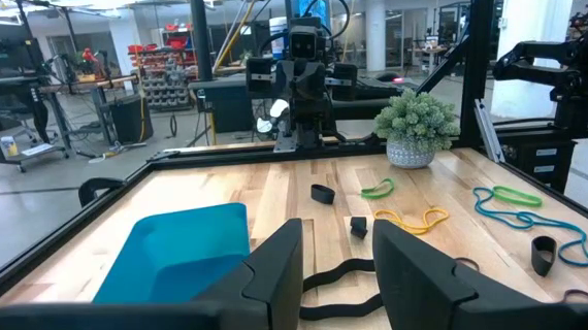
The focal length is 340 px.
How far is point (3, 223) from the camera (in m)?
2.05
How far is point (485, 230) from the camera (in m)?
0.35
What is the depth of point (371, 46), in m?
3.29
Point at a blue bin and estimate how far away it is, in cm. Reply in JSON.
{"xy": [187, 245], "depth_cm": 35.2}
